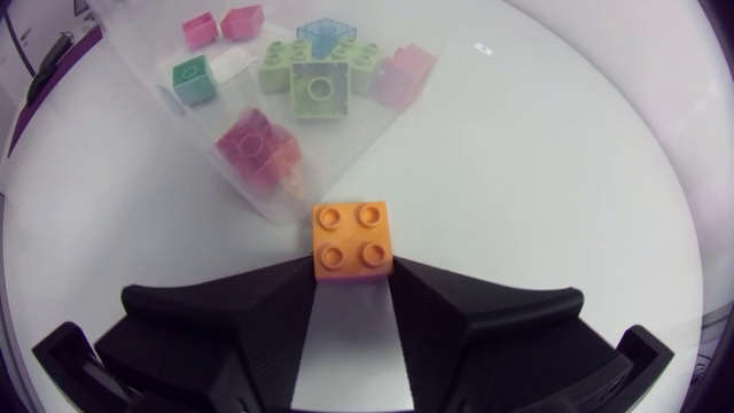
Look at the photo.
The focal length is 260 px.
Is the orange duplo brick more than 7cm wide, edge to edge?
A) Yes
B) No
B
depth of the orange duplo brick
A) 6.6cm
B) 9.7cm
B
